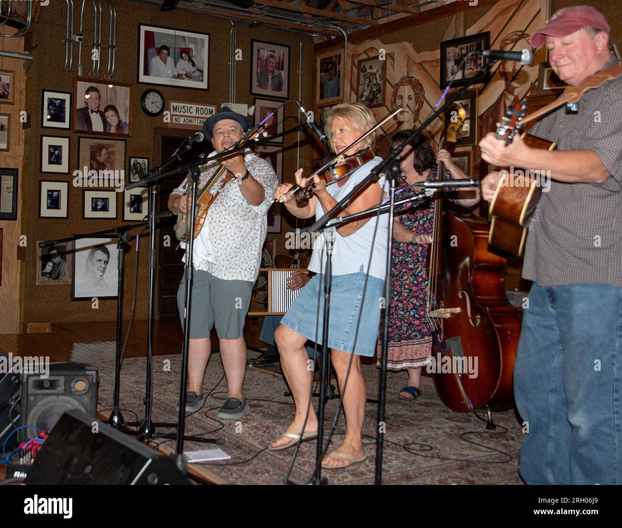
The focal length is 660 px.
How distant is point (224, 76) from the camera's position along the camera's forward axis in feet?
27.9

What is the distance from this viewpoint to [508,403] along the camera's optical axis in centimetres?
361

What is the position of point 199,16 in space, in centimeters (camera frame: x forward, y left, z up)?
(825, 140, 310)

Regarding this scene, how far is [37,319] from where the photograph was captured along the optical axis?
7.52m

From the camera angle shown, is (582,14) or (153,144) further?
(153,144)

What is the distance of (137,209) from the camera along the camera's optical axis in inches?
315

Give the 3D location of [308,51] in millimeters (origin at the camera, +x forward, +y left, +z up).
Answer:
(9062, 30, 2923)

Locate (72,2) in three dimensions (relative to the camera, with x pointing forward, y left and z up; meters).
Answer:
(7.41, 2.69, 2.95)

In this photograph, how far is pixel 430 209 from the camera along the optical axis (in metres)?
4.13

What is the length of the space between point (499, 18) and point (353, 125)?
14.3 ft

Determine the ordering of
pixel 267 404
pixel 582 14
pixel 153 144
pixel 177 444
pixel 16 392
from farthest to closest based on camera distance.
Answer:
pixel 153 144 → pixel 267 404 → pixel 16 392 → pixel 177 444 → pixel 582 14

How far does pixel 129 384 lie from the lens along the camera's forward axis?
4.67m

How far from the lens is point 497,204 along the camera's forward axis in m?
2.39

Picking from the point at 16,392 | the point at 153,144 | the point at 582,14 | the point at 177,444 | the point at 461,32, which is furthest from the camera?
the point at 153,144

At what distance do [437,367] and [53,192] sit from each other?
537cm

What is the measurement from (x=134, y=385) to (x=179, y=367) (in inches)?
24.1

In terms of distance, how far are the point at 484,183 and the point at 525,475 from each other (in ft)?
3.72

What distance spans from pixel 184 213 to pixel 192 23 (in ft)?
17.3

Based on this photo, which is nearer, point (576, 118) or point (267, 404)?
point (576, 118)

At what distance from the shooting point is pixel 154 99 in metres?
8.04

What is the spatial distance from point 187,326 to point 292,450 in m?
1.05

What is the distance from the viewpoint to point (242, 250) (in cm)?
374

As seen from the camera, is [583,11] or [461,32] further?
[461,32]
